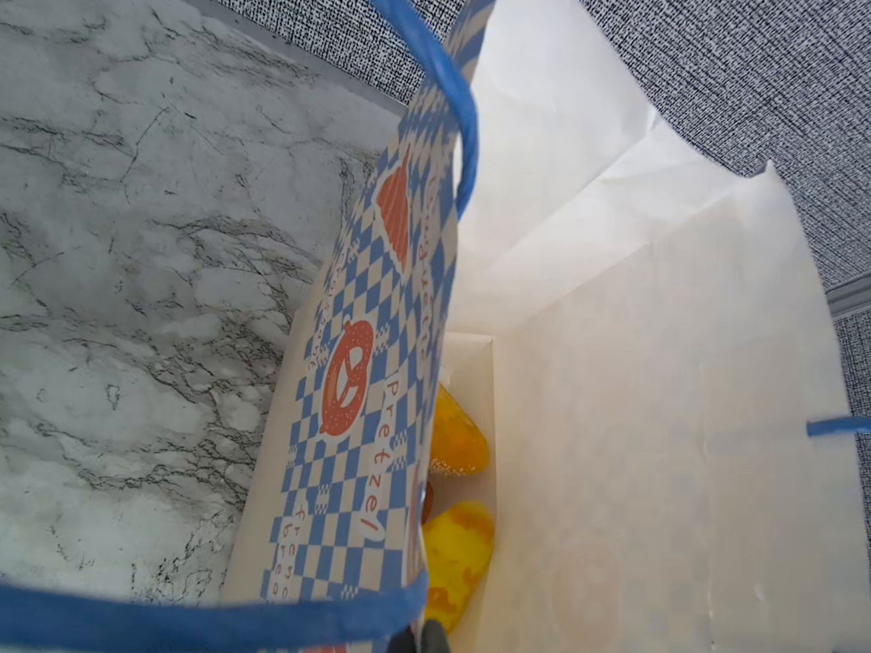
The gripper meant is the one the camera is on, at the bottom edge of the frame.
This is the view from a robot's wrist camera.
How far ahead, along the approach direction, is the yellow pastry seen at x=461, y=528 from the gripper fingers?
16 cm
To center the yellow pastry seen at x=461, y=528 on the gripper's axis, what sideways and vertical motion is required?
4 cm to the right / 12 cm down
